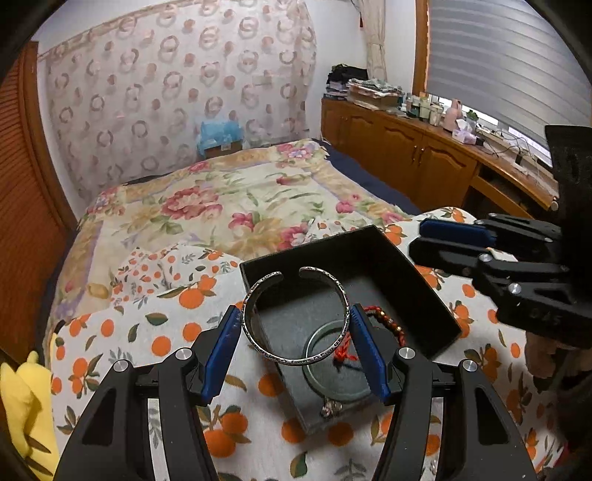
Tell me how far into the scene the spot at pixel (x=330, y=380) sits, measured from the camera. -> 15.5 centimetres
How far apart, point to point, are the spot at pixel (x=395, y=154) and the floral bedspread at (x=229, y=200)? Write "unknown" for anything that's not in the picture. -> 115.0 centimetres
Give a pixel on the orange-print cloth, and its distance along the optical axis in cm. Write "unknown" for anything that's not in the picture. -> (x=178, y=333), 18.1 centimetres
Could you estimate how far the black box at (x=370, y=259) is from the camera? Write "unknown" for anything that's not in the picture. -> 21.4 centimetres
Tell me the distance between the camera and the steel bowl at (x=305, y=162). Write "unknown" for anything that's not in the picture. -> unknown
